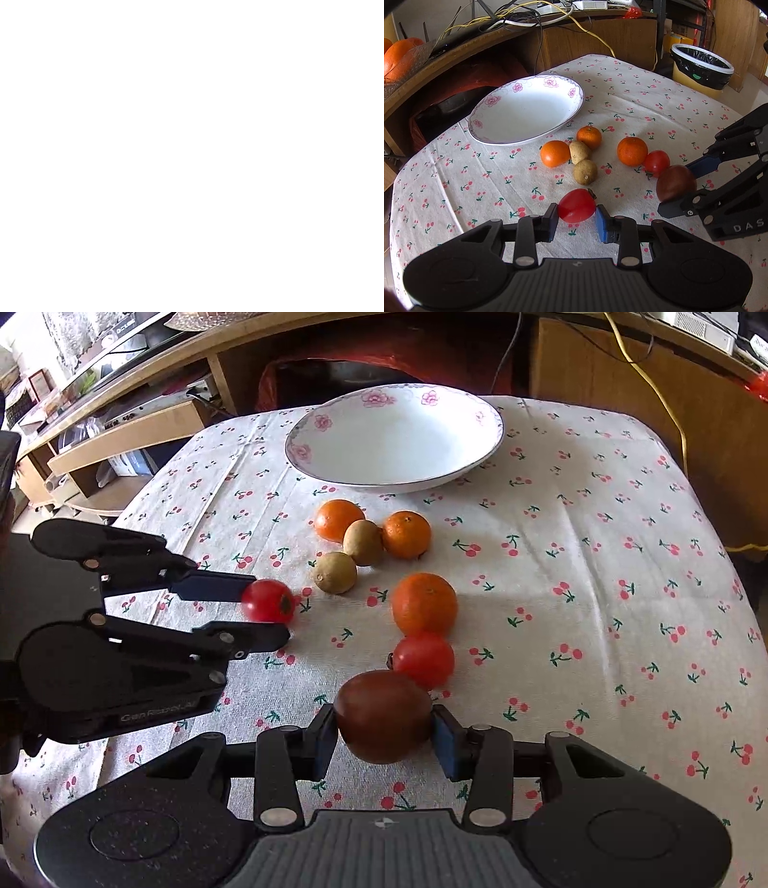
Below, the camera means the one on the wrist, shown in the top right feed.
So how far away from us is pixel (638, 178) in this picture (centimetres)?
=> 18.8 centimetres
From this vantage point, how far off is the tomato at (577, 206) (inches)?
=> 5.8 inches
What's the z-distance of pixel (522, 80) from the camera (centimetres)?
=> 29.9 centimetres
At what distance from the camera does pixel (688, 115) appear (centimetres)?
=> 24.3 centimetres
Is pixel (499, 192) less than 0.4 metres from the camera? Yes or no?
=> yes
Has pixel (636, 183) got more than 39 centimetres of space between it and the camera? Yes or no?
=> no
